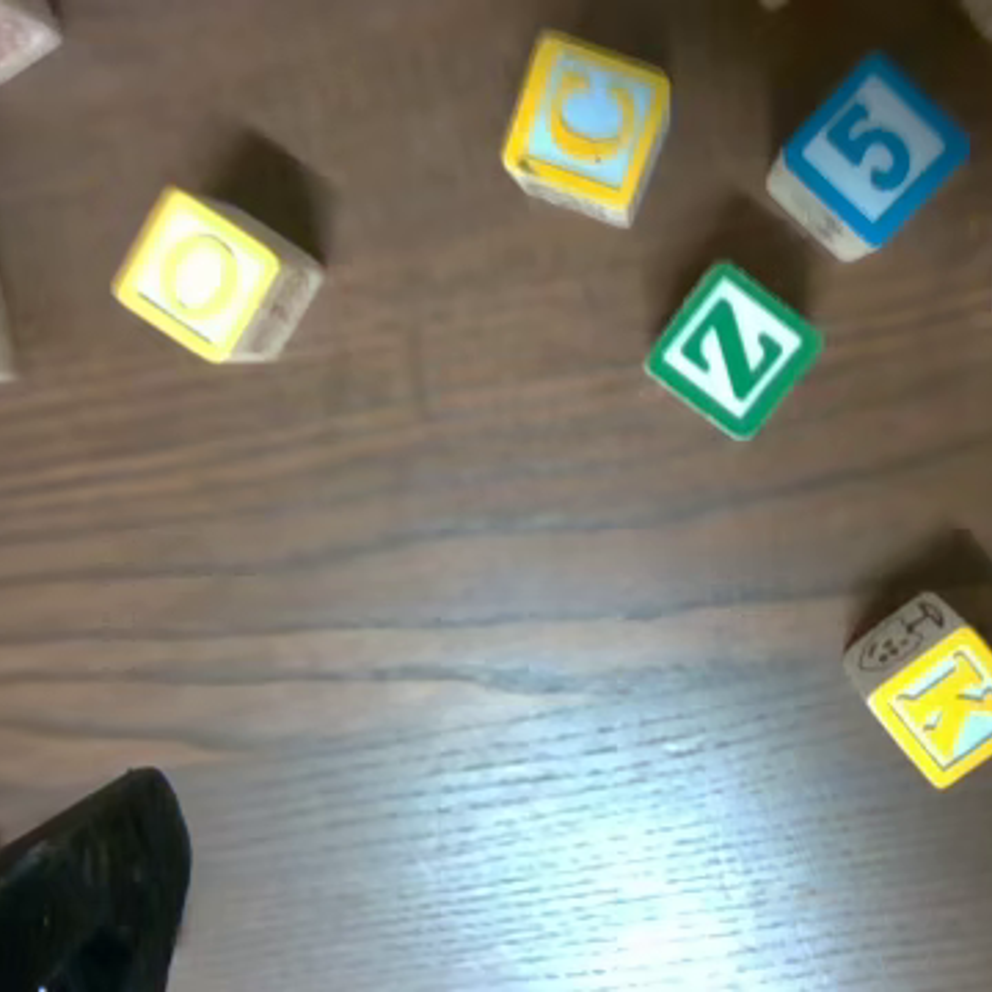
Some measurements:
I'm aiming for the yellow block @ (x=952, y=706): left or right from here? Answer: right
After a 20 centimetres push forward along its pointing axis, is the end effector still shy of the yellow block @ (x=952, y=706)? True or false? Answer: false
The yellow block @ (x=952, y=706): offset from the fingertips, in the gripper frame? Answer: 8.1 centimetres right, 6.3 centimetres down, 10.0 centimetres forward
